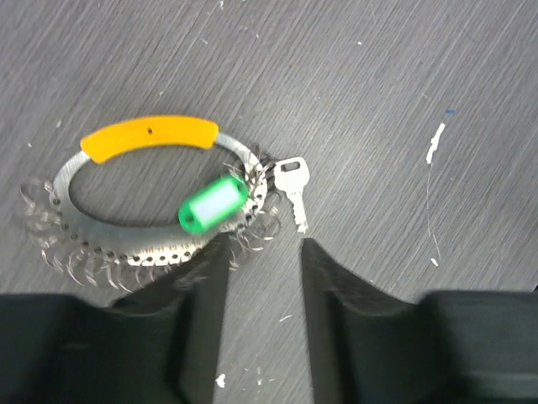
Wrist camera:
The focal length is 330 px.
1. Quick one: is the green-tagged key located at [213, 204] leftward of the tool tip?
Yes.
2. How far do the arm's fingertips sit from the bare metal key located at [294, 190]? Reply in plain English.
Around 0.09 m to the bare metal key located at [294, 190].
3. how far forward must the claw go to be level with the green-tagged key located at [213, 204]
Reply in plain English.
0.04 m ahead.
